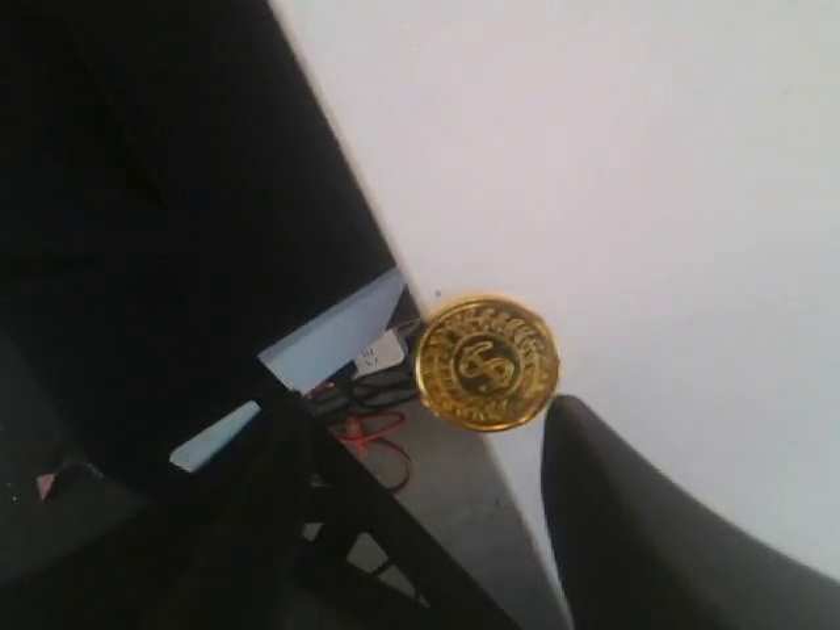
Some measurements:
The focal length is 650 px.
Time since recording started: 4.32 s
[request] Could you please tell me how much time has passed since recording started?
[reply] 4.32 seconds
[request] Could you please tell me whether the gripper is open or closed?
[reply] The gripper is open, with a gap between its two dark fingers.
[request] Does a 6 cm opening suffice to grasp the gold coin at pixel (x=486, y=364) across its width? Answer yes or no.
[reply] yes
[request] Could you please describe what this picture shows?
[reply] A gold-coloured coin with a dollar-like symbol sits at the edge of a white surface near dark gripper fingers, with red and black cables and other items visible below.
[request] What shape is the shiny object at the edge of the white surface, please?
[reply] It is round and flat, like a disc.
